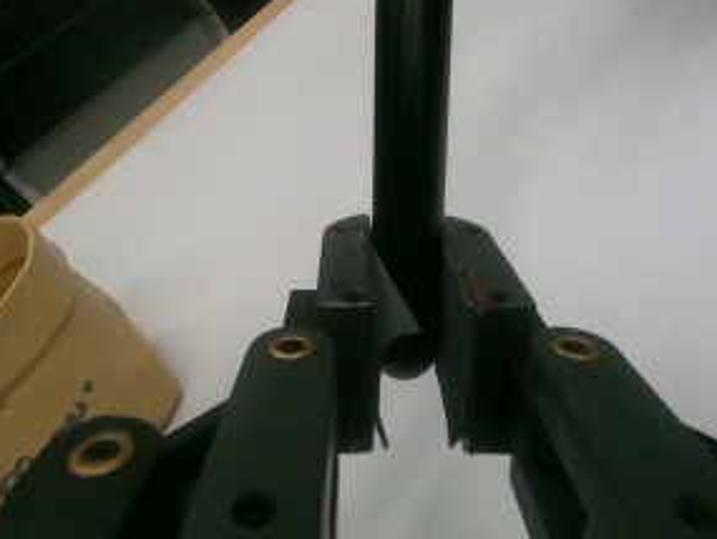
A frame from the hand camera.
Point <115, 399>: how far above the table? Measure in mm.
about 26 millimeters
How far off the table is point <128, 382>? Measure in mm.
about 25 millimeters
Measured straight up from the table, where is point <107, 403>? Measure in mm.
about 28 millimeters
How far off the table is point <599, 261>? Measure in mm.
about 0 millimeters
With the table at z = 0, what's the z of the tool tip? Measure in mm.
about 61 millimeters
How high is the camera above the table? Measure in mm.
about 141 millimeters
